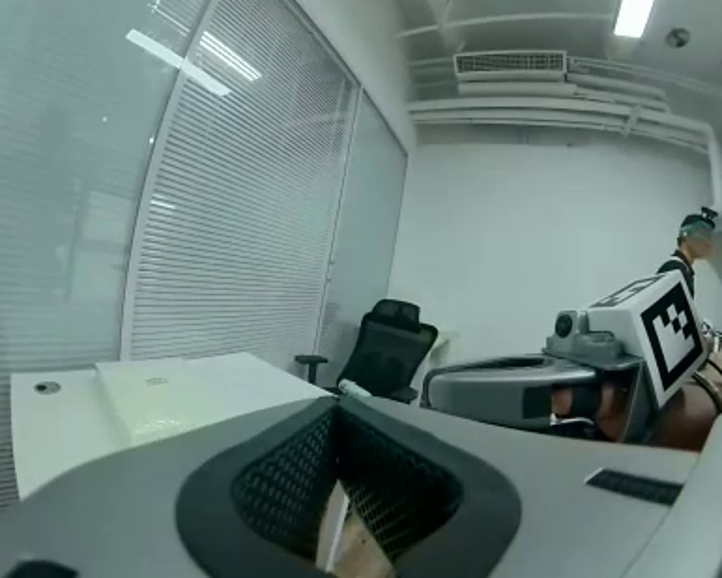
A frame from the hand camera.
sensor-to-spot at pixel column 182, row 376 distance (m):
0.722
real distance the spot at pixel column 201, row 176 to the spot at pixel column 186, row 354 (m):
0.621
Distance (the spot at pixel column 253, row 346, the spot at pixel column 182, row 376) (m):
0.454
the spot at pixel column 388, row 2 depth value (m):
1.571
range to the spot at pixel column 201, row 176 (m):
0.801
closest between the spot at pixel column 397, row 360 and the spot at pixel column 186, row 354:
spot at pixel column 186, row 354
